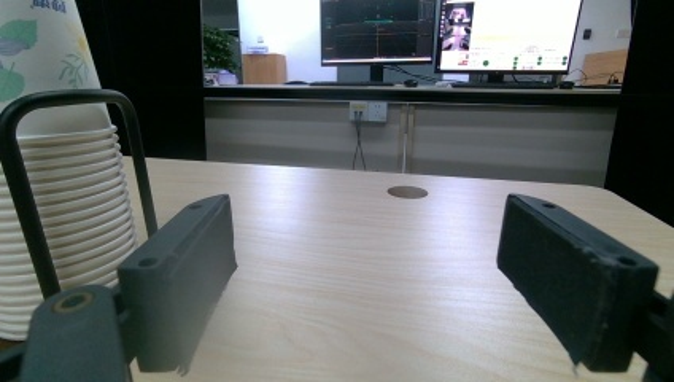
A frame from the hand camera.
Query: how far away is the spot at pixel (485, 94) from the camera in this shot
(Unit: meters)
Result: 1.403 meters.
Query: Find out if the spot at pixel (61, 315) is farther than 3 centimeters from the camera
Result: Yes.
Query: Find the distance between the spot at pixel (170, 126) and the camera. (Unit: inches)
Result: 55.7 inches.
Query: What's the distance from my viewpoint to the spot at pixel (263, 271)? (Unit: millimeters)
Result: 252 millimeters.
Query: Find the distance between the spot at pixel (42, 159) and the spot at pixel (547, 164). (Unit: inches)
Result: 66.1 inches.
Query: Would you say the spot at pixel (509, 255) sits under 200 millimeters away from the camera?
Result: Yes.
